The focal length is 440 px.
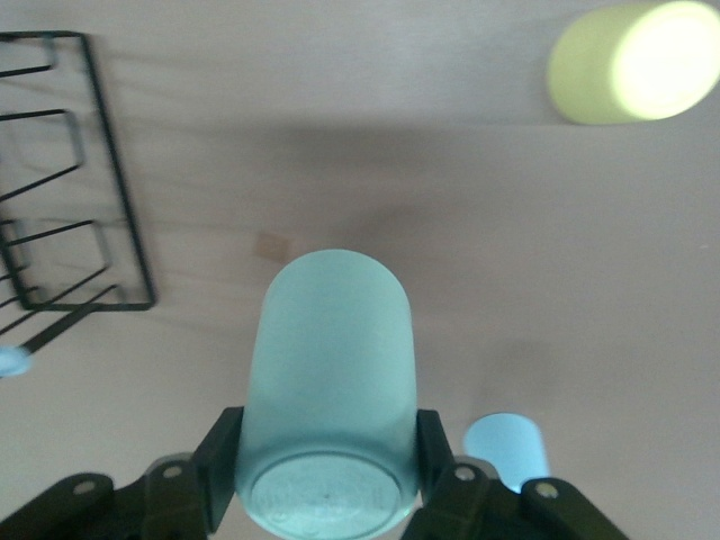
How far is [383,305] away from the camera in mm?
164

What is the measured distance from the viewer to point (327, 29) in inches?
11.99

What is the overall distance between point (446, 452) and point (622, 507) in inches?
18.60

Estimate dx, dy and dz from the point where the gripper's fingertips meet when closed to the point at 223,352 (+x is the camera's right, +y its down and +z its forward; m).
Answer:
(-0.125, 0.019, 0.259)

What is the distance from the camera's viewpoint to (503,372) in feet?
1.342

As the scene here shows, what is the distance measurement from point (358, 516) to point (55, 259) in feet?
1.298

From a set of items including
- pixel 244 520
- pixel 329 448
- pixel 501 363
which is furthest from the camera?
pixel 244 520

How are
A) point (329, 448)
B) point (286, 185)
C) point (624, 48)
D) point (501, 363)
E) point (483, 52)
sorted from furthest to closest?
point (501, 363)
point (286, 185)
point (483, 52)
point (624, 48)
point (329, 448)

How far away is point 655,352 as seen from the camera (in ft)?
1.275

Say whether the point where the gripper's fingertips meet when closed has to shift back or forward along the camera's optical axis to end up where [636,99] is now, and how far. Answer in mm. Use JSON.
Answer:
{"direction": "forward", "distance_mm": 69}

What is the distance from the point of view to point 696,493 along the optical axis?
449 mm

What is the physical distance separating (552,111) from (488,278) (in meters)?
0.138

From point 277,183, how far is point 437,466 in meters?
0.279

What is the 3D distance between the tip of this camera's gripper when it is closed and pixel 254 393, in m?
0.041

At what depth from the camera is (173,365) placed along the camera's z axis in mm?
434

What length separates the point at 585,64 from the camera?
0.249 m

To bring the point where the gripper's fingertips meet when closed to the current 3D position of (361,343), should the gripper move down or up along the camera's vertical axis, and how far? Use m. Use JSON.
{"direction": "up", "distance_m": 0.036}

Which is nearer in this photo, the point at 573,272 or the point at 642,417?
the point at 573,272

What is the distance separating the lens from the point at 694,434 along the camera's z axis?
42.1 cm

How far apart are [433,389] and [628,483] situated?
23.7 cm

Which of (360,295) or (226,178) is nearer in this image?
(360,295)

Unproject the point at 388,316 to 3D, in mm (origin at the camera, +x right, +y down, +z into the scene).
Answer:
(10, 17, 161)

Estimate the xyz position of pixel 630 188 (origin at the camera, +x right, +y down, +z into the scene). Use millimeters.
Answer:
(207, -64, 333)

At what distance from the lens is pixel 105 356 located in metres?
0.436

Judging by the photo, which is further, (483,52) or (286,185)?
(286,185)

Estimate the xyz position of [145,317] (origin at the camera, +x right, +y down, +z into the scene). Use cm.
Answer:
(-20.7, 4.4, 41.4)

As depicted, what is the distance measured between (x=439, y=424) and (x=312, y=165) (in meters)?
0.251
